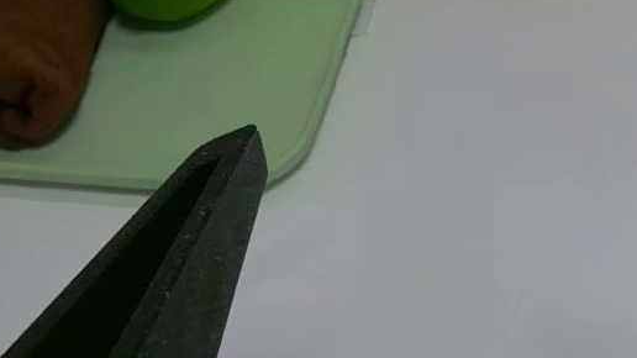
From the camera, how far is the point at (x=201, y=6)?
The depth is 40.4 centimetres.

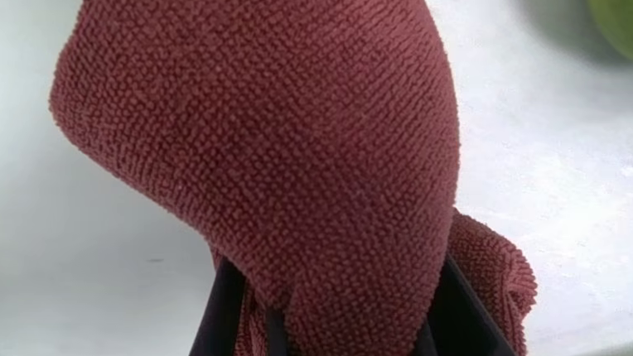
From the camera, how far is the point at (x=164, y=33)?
The depth is 8.3 centimetres.

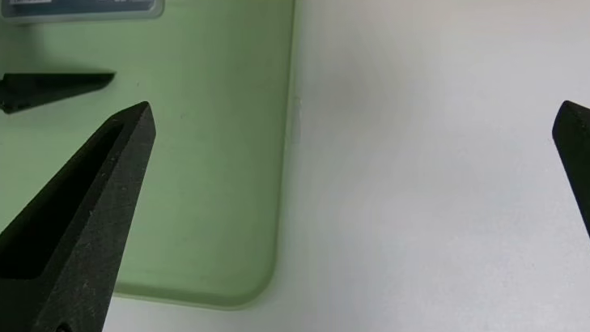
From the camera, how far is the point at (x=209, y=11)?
The depth is 36.9 centimetres.

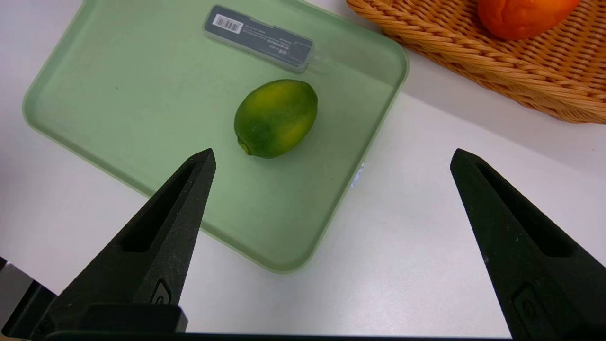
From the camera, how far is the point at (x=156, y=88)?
The depth is 35.3 centimetres.

